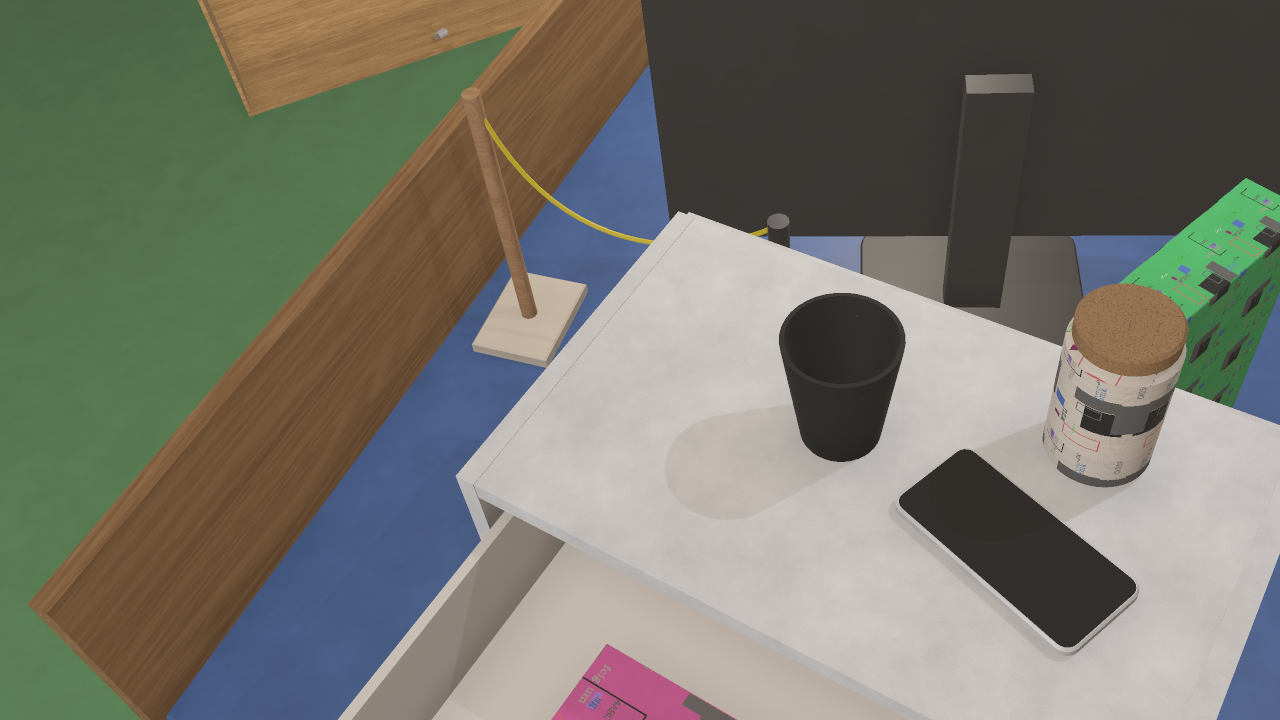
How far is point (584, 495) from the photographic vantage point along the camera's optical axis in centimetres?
83.8

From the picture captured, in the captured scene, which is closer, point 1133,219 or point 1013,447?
point 1013,447

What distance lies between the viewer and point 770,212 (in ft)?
4.03

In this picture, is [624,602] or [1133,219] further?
[1133,219]

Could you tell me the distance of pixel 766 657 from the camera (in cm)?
89.0

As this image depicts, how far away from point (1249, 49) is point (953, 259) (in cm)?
31.2

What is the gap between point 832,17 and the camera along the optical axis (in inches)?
41.23

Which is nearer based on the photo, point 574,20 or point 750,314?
point 750,314

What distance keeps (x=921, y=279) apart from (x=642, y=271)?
43.7cm

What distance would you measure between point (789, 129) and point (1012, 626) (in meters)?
0.55

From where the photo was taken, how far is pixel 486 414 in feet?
4.12

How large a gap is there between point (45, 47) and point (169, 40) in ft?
0.99

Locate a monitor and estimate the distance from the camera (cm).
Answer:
(966, 130), 109.0 cm

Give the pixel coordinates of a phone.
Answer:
[1017, 551]

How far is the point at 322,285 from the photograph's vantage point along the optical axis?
1.11 meters

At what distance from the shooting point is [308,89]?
2657 mm

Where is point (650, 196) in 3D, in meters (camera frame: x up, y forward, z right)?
(0.187, 1.435, 0.012)

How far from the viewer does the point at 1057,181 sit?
115.7 cm

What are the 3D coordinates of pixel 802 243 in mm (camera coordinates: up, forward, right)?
(126, 1359, 176)
